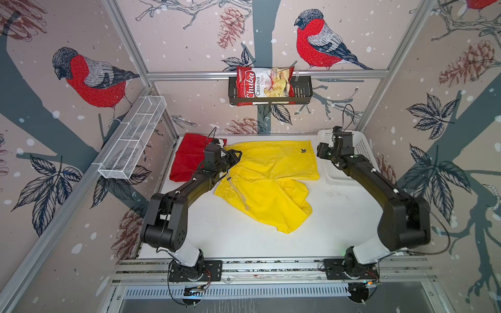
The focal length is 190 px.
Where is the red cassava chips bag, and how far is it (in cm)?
(252, 82), 91.0 cm
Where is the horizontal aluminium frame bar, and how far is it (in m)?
(337, 75), 0.967 m
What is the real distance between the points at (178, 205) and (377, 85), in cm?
112.3
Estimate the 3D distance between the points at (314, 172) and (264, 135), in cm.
43.8
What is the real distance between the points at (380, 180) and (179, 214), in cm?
54.9
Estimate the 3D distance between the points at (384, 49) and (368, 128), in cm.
46.7
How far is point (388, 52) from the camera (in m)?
0.898
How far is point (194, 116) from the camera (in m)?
1.188
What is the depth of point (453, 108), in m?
0.650
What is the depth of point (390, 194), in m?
0.485
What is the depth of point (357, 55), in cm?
92.5
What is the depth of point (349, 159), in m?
0.642
